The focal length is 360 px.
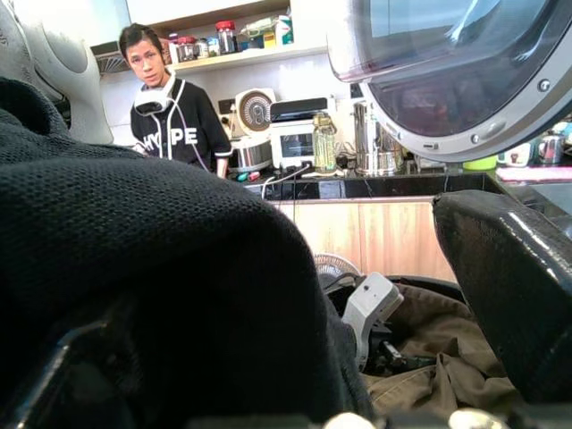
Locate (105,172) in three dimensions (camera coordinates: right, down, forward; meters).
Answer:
(-0.033, -0.007, 0.065)

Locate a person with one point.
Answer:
(171,106)

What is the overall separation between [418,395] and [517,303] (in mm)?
329

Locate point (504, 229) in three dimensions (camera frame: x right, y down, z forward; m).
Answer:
(0.041, 0.004, 0.068)

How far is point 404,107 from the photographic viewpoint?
1.715ft

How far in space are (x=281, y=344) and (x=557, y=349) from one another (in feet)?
0.169

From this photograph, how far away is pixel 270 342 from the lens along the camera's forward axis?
0.080 meters

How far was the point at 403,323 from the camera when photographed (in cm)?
46.8

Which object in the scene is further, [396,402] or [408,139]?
[408,139]

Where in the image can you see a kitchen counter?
(375,183)

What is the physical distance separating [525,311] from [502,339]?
12 millimetres

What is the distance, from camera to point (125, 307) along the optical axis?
0.062 meters

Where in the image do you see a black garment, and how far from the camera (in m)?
(152, 269), 0.069 m

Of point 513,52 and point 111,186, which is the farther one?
point 513,52

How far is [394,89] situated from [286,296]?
0.518 metres

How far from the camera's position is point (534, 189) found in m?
1.022

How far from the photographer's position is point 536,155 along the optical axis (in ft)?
4.177

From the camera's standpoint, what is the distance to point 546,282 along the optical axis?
60 mm

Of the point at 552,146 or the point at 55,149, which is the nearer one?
the point at 55,149

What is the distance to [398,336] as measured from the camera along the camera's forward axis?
46.0 cm
